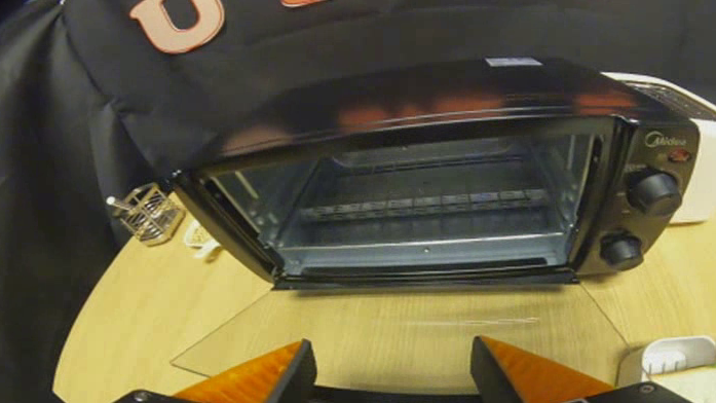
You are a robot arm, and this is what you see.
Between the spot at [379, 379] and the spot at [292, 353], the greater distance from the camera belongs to the spot at [379, 379].
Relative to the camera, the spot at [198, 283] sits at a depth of 40.4 centimeters.
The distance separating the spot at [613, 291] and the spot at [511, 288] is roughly 9.8 centimeters.
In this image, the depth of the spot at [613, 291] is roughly 22.1 centimeters.
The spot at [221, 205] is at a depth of 27.5 centimeters.
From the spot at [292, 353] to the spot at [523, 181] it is 30.9 centimeters.
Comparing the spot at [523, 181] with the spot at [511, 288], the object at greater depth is the spot at [523, 181].
